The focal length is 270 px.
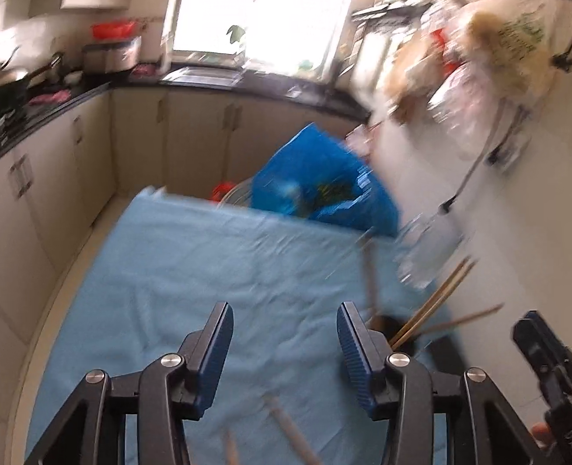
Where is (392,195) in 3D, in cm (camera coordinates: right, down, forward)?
(43.3, -15.1, 102.8)

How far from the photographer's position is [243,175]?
5.029ft

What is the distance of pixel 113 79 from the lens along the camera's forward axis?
1.112m

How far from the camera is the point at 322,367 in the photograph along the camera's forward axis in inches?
13.89

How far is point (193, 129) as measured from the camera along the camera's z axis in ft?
4.355

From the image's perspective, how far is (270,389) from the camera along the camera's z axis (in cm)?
31.1

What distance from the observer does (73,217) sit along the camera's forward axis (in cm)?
104.8

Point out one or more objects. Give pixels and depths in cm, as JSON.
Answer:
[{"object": "cloth", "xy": [200, 274], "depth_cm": 42.4}]

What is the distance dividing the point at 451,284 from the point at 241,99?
1291mm

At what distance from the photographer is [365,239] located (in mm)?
611

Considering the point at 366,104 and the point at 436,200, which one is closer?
the point at 436,200

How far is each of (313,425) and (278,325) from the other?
0.528 feet

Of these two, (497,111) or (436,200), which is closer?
(497,111)

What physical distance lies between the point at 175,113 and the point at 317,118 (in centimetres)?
76.6

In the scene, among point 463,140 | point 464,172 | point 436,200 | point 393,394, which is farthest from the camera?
point 436,200

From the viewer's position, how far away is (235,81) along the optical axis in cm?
132.7

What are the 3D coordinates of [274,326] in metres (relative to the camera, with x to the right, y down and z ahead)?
(-0.017, 0.141, 0.387)

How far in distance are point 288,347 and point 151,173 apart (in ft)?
4.938
